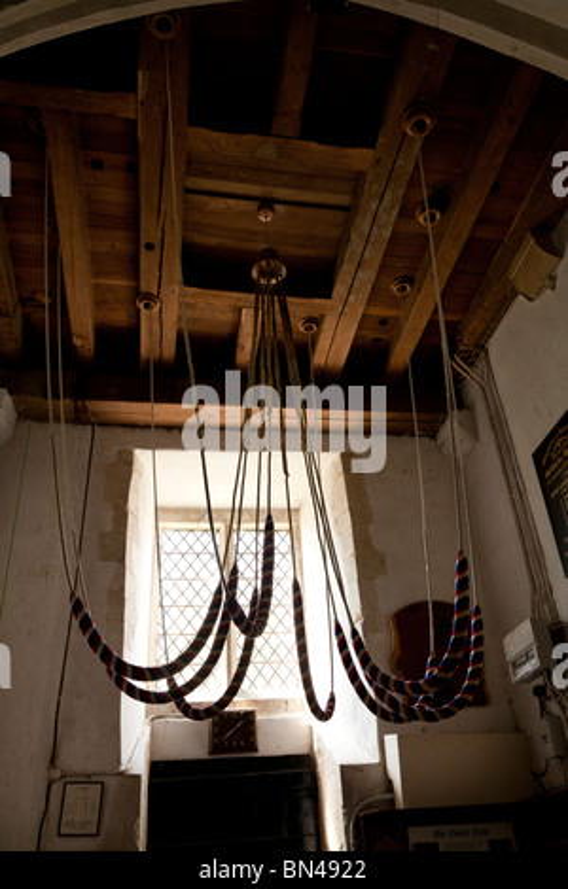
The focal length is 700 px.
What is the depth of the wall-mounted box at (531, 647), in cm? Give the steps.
Opposite edges: (528, 618), (527, 681)
Actual size ≈ 29.0 cm
Size in the image = √((528 - 527)² + (681 - 618)²) = 63 px
Distance from the camera = focal length × actual size / size in the image = 700 × 29.0 / 63 = 322.2 cm
